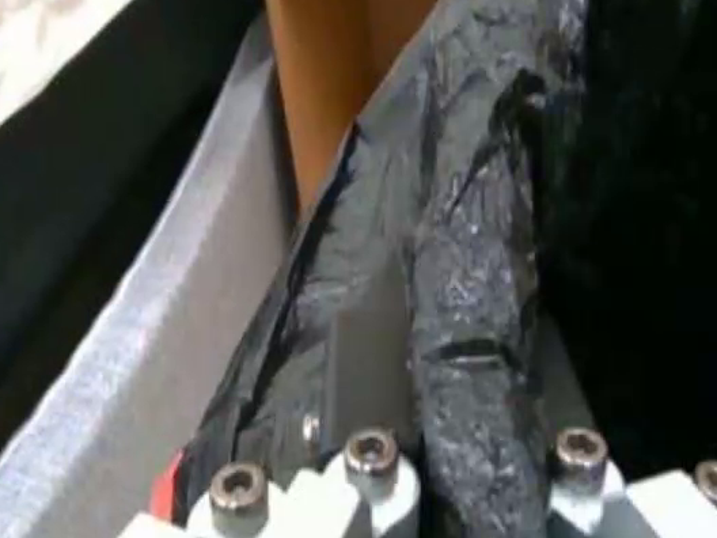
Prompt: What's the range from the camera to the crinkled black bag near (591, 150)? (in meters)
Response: 0.142

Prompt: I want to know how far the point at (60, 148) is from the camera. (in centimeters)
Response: 51.0

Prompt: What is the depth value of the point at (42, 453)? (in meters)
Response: 0.427

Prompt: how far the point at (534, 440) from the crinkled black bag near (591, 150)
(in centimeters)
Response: 6.7

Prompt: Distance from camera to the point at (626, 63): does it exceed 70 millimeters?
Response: yes

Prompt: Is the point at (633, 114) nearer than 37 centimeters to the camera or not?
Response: yes

